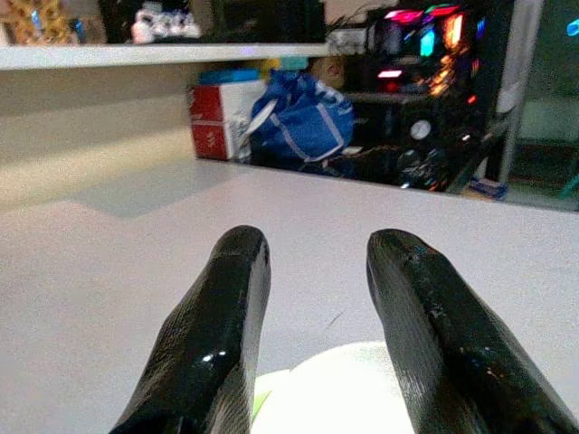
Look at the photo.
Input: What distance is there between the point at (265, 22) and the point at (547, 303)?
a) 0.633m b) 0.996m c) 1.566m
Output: b
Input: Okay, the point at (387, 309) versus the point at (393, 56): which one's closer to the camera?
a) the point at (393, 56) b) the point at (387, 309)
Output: b
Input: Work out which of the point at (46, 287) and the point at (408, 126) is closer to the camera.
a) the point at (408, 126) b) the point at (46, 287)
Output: b
